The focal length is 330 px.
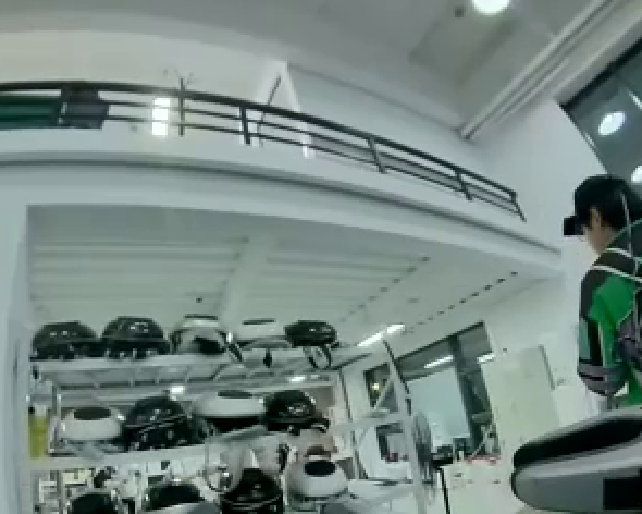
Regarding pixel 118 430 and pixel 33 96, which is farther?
pixel 33 96

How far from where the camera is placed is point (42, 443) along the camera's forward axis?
0.894 metres

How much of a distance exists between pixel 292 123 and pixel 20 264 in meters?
2.400

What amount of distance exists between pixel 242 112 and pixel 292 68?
157.6cm

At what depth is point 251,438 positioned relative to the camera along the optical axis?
1285mm

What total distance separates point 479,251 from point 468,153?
2645 mm

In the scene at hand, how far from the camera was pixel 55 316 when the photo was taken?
2.561 metres

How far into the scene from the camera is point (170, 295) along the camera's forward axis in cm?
288.1

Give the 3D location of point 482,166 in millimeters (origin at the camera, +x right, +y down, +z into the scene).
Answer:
(2431, -1430, 4978)

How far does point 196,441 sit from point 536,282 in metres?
4.575

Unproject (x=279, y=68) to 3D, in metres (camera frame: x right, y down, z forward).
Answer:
(-0.417, -2.195, 3.725)

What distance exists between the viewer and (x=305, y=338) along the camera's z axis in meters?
1.754

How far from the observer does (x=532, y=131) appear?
173.94 inches

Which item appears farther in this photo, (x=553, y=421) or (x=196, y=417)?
(x=553, y=421)

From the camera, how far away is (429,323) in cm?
572.2

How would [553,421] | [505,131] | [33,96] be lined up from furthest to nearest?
[505,131]
[553,421]
[33,96]

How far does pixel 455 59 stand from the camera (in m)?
4.825

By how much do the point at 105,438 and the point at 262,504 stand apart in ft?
2.542

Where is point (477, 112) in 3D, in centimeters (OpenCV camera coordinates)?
(235.7, -224.1, 488.2)

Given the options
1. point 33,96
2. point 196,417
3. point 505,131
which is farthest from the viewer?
point 505,131

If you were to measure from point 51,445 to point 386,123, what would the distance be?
174.64 inches

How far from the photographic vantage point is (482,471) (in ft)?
12.702

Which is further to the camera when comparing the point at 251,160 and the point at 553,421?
the point at 553,421
